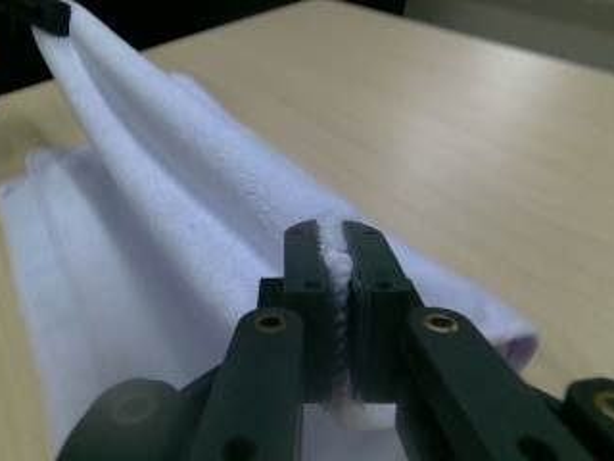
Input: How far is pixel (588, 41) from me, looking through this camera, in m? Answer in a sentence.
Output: The range from the camera to pixel (588, 41) is 1.282 m.
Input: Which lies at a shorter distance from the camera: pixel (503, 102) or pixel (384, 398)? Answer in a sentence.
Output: Between pixel (503, 102) and pixel (384, 398), the one that comes first in depth is pixel (384, 398).
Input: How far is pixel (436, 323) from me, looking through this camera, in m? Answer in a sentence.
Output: Pixel (436, 323) appears at a camera distance of 0.072 m.
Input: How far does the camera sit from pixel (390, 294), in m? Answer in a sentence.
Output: In camera coordinates, pixel (390, 294) has a depth of 0.077 m.
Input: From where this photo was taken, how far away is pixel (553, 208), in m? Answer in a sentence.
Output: From the lens, pixel (553, 208) is about 0.295 m away.
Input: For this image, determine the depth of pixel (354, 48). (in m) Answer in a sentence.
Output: Looking through the camera, pixel (354, 48) is about 0.530 m away.
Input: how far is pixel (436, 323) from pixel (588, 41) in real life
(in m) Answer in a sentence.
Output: Pixel (588, 41) and pixel (436, 323) sit about 1.580 m from each other.
